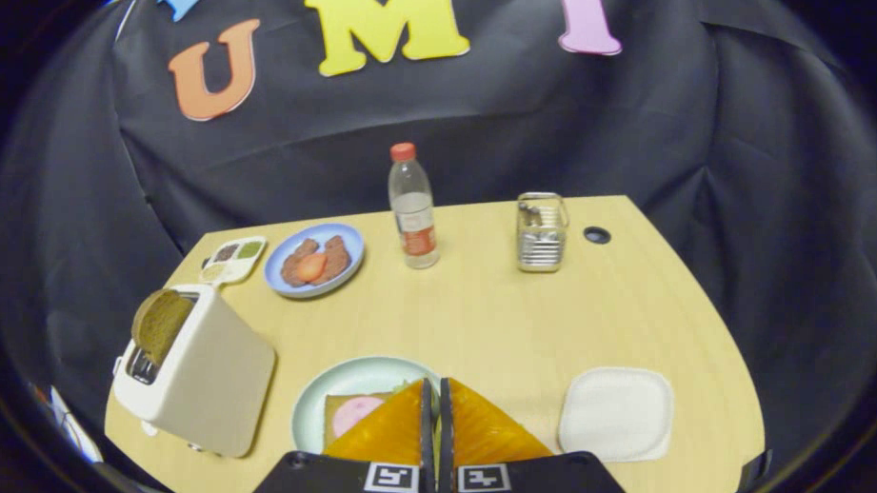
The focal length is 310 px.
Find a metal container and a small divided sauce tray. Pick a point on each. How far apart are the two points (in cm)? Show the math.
Metal container: pixel (540, 231), depth: about 44.7 cm
Small divided sauce tray: pixel (233, 259), depth: about 57.2 cm
Offset in the image plane: about 61.9 cm
Depth offset = 57.2 - 44.7 = 12.5 cm
Distance = sqrt(offset in the image plane^2 + depth offset^2) = sqrt(61.9^2 + 12.5^2) = 63.1 cm
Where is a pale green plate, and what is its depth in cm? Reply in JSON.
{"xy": [358, 373], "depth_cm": 33.9}
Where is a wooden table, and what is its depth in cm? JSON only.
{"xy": [491, 320], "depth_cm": 40.7}
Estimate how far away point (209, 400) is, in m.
0.21
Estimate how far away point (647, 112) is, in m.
0.61
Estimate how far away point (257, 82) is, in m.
0.55
